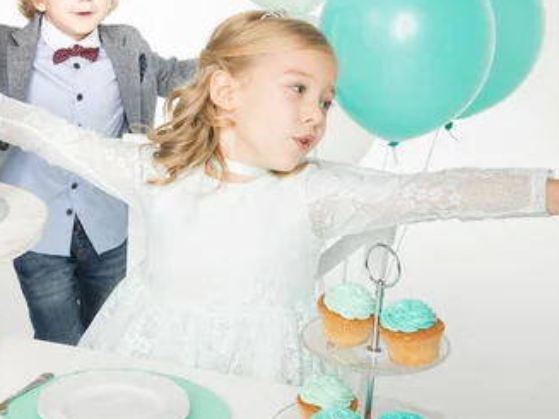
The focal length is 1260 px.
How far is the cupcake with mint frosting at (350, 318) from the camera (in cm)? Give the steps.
Opposite edges: (347, 282), (347, 347)
True span ≈ 8.8 cm
Apparent span = 347 - 282 = 65 px
Distance from the camera = focal length × true span / apparent span = 1260 × 8.8 / 65 = 170.6 cm
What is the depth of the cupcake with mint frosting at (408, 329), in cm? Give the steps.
Opposite edges: (412, 298), (412, 367)
True span ≈ 9.1 cm
Apparent span = 367 - 298 = 69 px
Distance from the camera = focal length × true span / apparent span = 1260 × 9.1 / 69 = 166.2 cm
